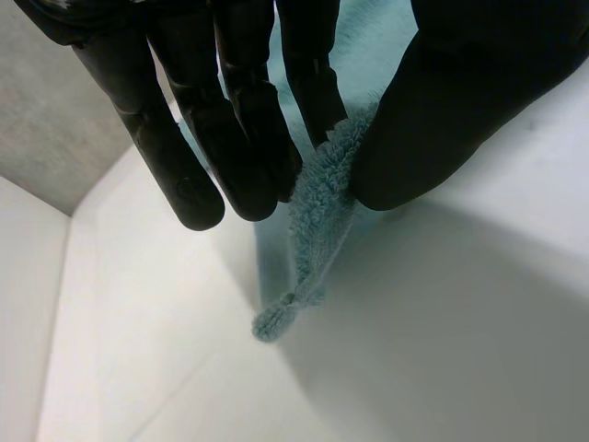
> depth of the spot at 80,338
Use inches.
Around 11.3 in.
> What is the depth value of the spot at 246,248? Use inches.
8.0 in.
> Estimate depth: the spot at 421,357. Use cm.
Approximately 10.8 cm.
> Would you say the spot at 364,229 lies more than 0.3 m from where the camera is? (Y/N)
N
